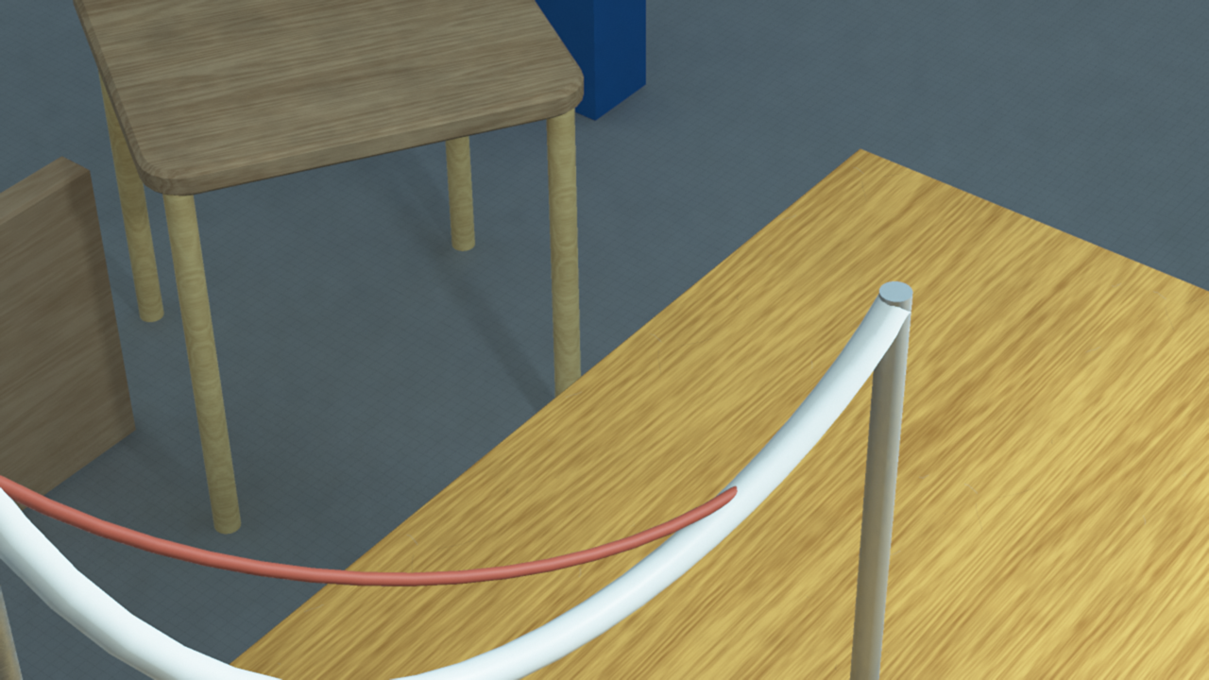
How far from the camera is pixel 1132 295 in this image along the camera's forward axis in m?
1.39

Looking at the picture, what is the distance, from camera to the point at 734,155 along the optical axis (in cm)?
304.6

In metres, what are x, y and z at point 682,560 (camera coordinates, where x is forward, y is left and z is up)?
(0.909, -0.029, -0.083)

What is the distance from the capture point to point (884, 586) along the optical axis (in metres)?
1.00

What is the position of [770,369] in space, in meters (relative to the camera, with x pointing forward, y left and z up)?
(1.343, -0.092, -0.017)

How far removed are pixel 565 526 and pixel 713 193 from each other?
176.5 cm

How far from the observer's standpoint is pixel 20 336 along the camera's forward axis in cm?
243.8

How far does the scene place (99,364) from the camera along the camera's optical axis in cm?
255.2

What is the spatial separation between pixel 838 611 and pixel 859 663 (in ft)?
0.55

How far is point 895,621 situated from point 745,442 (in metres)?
0.15

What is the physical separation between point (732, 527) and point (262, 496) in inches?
66.96

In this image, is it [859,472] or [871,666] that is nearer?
[871,666]

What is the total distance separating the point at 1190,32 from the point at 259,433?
141.9 cm

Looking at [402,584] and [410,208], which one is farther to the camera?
[410,208]

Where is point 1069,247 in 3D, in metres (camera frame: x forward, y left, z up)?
(1.428, -0.275, 0.054)

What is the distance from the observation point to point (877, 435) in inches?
37.37

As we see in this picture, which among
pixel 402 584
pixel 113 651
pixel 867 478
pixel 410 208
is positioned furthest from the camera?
pixel 410 208

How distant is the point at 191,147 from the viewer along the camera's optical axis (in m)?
2.26

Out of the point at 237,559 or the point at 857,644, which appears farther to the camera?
the point at 857,644

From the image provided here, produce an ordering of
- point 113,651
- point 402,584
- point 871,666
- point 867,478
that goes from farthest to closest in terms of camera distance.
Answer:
point 871,666 → point 867,478 → point 402,584 → point 113,651

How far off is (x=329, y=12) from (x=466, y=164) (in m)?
0.41

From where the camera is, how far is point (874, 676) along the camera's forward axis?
103.6cm

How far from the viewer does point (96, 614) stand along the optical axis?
29.12 inches
